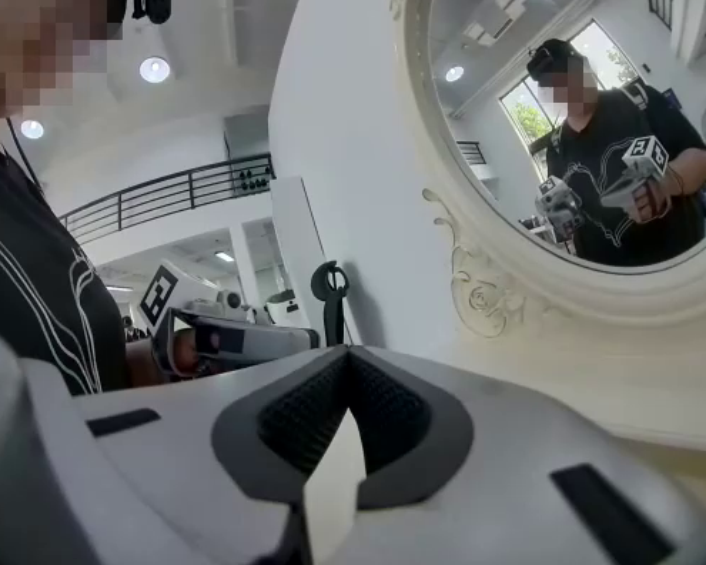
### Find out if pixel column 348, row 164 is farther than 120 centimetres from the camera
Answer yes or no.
no

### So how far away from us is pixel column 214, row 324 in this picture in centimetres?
16.1 centimetres

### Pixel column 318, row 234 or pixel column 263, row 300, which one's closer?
pixel column 318, row 234

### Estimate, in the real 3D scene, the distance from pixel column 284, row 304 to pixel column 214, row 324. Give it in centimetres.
266.5 centimetres

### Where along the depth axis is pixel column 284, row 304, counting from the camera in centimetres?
270.3 centimetres

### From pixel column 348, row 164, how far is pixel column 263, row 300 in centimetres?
290.6 centimetres

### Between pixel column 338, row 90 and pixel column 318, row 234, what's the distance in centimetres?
103.5 centimetres

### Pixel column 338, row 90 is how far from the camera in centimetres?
63.5 centimetres

